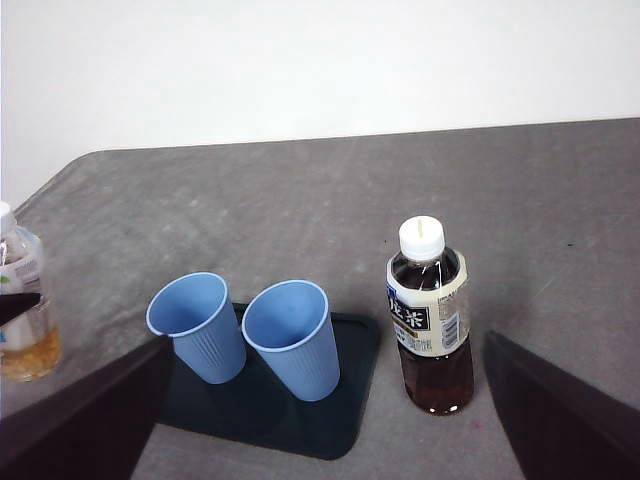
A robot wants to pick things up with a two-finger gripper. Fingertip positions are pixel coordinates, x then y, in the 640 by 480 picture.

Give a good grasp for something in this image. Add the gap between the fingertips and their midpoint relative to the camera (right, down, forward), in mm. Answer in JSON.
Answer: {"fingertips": [[366, 269], [486, 261]], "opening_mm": 85, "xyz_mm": [70, 20, 328]}

